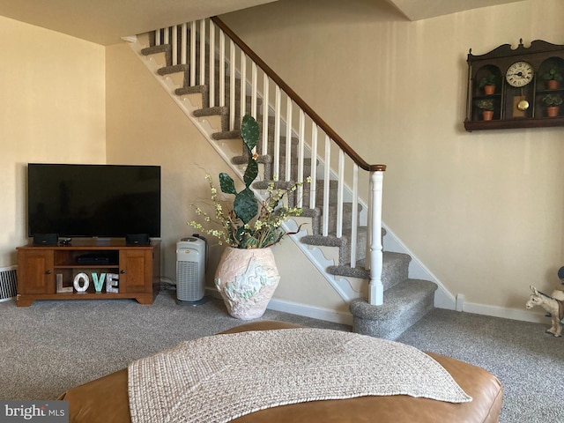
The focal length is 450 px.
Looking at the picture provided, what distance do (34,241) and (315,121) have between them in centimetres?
262

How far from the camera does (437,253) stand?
12.6 feet

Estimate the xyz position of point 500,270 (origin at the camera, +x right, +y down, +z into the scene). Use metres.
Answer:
(1.72, 0.46, 3.59)

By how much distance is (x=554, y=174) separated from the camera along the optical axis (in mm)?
3361

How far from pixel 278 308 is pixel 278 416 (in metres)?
2.63

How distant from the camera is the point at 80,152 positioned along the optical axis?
462cm

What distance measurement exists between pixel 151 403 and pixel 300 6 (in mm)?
4176

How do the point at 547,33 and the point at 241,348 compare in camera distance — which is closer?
the point at 241,348

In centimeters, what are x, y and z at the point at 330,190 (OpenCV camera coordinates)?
(46, -19, 425)

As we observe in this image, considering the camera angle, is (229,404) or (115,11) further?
(115,11)

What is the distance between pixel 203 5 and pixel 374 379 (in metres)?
3.29

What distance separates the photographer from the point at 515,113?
345 cm

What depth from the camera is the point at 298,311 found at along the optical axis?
3.63 metres

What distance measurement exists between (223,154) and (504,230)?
2396 mm

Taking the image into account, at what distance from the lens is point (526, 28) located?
3.41 metres

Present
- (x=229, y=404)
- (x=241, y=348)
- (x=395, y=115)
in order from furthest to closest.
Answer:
(x=395, y=115) > (x=241, y=348) > (x=229, y=404)

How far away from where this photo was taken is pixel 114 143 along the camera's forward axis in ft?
15.6

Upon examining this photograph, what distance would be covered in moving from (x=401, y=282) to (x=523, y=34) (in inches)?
83.5

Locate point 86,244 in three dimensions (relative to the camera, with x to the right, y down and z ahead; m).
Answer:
(-1.83, 0.31, 4.25)

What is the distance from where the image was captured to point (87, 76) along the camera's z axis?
4.63 metres

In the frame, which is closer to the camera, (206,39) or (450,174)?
(450,174)

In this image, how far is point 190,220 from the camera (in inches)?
168

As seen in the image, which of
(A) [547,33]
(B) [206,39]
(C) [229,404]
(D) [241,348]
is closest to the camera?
(C) [229,404]
